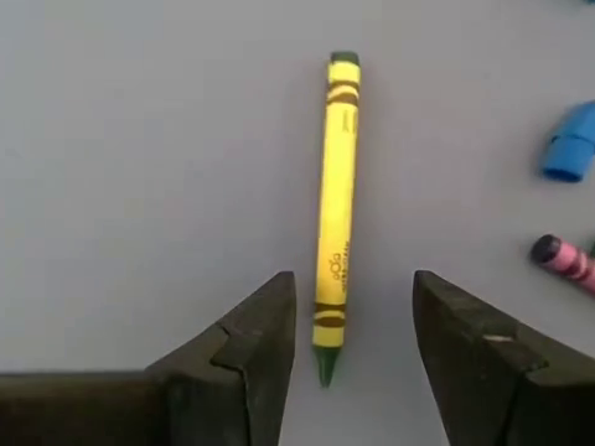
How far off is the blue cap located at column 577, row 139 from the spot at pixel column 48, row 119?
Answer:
149 millimeters
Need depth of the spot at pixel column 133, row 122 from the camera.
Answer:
119 millimeters
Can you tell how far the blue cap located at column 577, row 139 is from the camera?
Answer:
105 millimeters
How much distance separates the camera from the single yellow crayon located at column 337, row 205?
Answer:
109 millimeters
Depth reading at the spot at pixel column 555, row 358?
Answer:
59 millimeters
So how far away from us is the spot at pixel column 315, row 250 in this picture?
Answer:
116 millimeters
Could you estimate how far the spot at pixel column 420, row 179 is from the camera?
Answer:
115 millimeters
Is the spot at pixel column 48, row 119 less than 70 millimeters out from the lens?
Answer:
No
